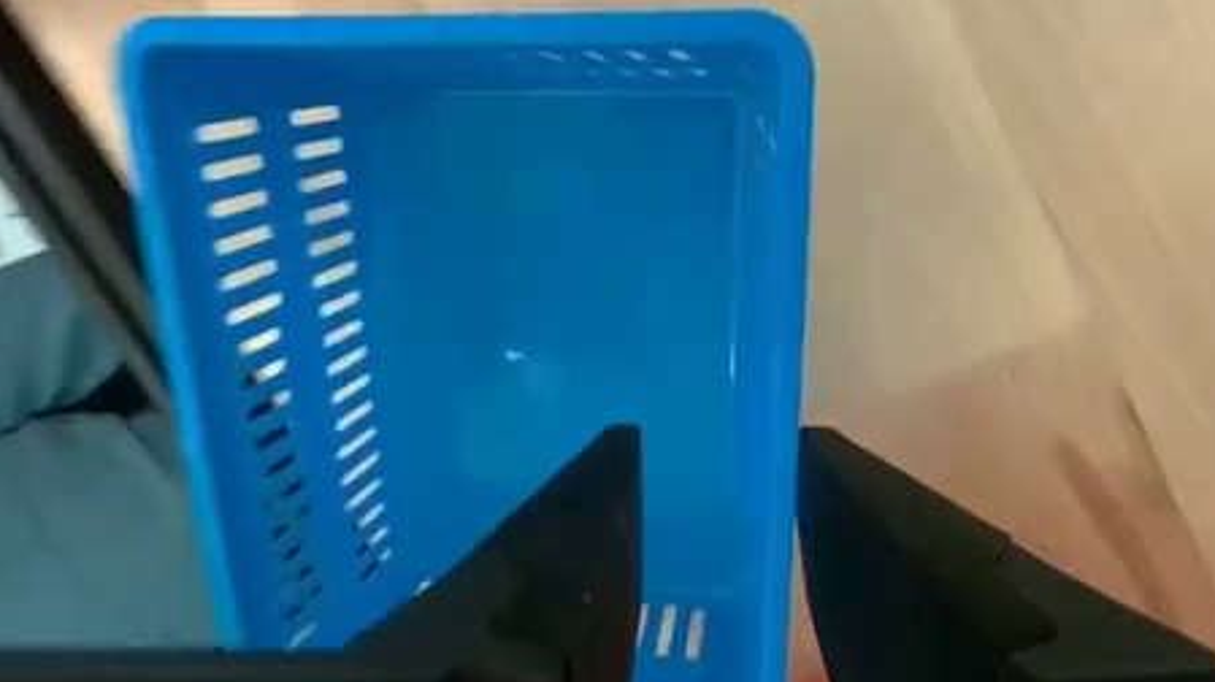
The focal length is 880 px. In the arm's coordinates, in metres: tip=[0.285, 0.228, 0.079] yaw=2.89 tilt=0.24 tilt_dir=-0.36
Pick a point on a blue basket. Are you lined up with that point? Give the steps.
Blue basket: pixel (501, 288)
Going straight down, the gripper lands at: (756, 384)
Error right in the picture ≈ -0.066 m
Error up in the picture ≈ -0.008 m, after correcting for the viewing angle (in raw pixels, the point is above the landing spot)
Picture right, in the arm's axes = (cos(yaw), sin(yaw)) = (cos(2.89), sin(2.89)) = (-0.969, 0.249)
Picture up, in the arm's axes = (-sin(yaw), cos(yaw)) = (-0.249, -0.969)
Move = error right × picture right + error up × picture up = -0.066 × (-0.969, 0.249) + (-0.008) × (-0.249, -0.969) = (0.066, -0.009) m
New position = tip + move = (0.285, 0.228) + (0.066, -0.009) = (0.351, 0.219) m
Distance to move = √(0.066² + (-0.009)²) = 0.067 m
Lined up (within 0.02 m)? 0.067 ≥ 0.02, so no
